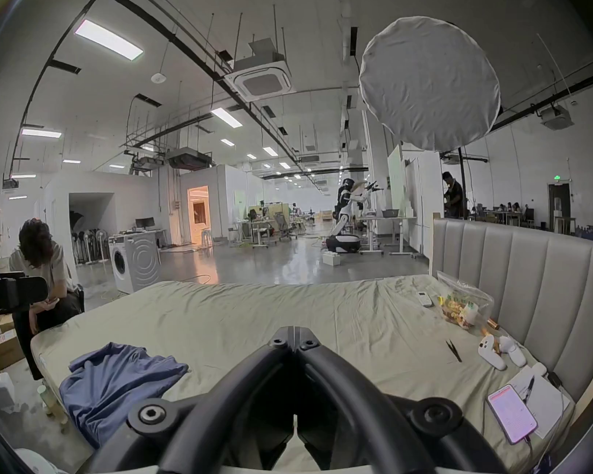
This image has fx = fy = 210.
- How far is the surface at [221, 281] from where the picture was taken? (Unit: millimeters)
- Approx. 2939 millimeters.
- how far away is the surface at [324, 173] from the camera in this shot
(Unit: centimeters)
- Approx. 726.5 centimeters.
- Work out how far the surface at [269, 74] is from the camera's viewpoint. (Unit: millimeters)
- Approx. 2655 millimeters.
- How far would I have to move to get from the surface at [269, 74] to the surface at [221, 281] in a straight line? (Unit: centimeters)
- Approx. 339.4 centimeters.
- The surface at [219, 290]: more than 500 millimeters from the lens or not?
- Yep.
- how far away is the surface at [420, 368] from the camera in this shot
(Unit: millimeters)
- Approx. 415 millimeters.
